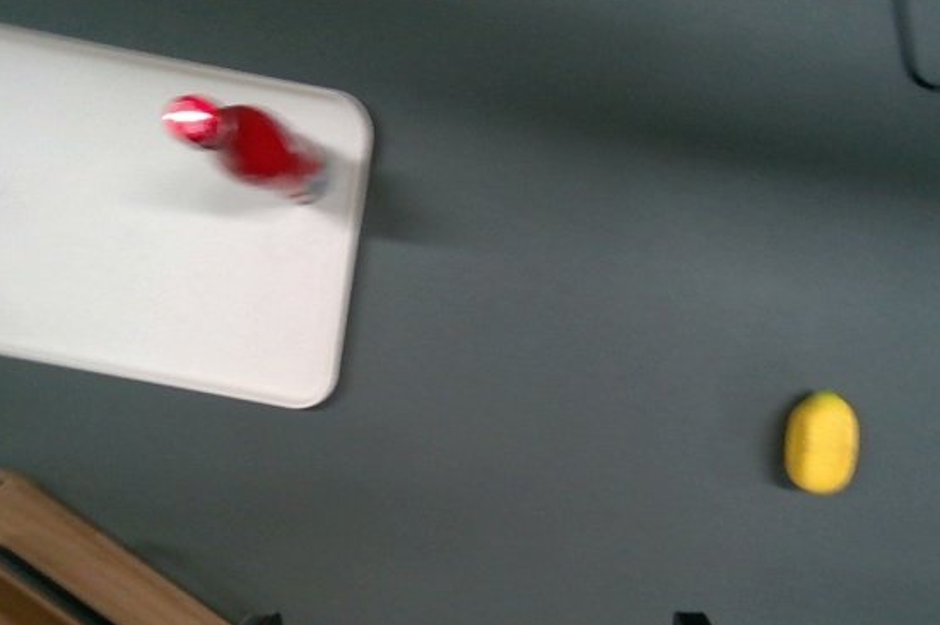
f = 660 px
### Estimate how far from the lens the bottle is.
About 0.421 m

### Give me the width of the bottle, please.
About 0.044 m

